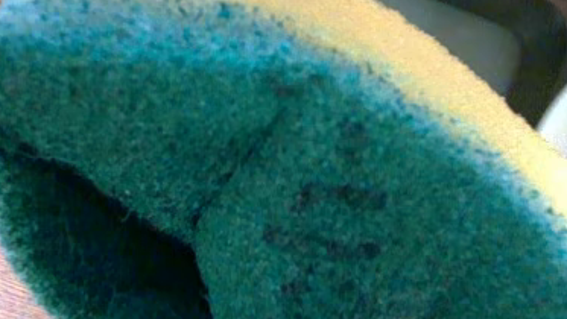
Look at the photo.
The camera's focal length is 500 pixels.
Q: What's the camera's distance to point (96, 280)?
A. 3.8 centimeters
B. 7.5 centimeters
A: B. 7.5 centimeters
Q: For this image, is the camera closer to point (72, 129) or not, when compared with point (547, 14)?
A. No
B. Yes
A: B. Yes
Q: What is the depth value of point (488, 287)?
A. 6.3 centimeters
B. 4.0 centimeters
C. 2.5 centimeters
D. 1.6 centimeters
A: A. 6.3 centimeters
